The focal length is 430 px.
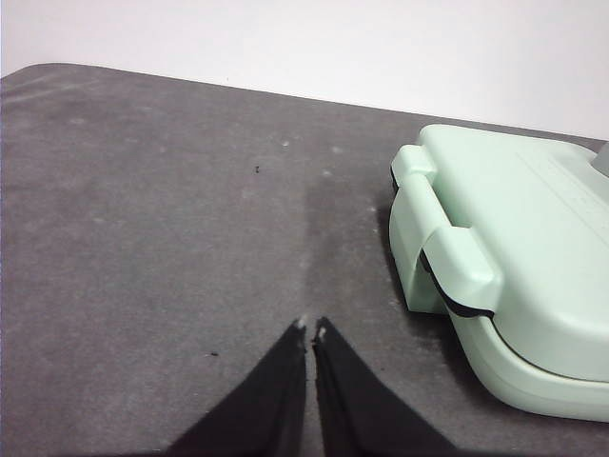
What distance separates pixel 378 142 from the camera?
0.574 meters

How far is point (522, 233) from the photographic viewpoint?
0.245m

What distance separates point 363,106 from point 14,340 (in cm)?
58.0

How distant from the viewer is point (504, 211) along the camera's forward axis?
26.4 cm

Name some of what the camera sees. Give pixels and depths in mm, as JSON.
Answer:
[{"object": "flat griddle lid", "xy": [532, 239], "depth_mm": 241}]

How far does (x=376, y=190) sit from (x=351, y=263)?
0.447 ft

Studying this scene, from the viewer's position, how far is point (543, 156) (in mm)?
354

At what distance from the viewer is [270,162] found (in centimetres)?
47.5

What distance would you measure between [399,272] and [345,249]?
0.052 m

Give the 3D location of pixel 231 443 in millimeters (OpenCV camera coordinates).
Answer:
(-13, 34, 68)

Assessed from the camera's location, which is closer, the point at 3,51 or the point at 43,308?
the point at 43,308

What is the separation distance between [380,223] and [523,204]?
14.6cm

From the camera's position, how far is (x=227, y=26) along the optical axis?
63.5 centimetres

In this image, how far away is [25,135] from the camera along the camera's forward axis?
17.18 inches

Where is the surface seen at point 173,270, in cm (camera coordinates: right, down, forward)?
(-9.7, 3.0, 30.5)

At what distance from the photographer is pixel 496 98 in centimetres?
71.3

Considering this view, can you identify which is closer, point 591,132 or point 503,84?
point 503,84
